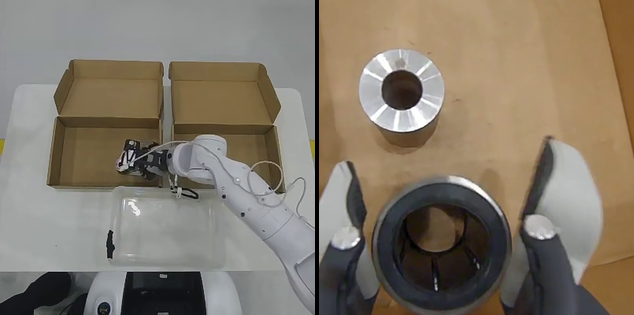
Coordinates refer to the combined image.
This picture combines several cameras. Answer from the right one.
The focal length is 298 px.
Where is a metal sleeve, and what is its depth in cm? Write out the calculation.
Position in the image: (402, 95)
Endpoints: (359, 82), (441, 110)
Apparent size = √((441 - 359)² + (110 - 82)²) = 87 px
True size ≈ 3.7 cm
Distance = focal length · true size / apparent size = 298 · 3.7 / 87 = 12.7 cm
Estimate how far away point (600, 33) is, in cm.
18.9
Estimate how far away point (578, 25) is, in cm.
18.8
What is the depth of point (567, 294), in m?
0.07
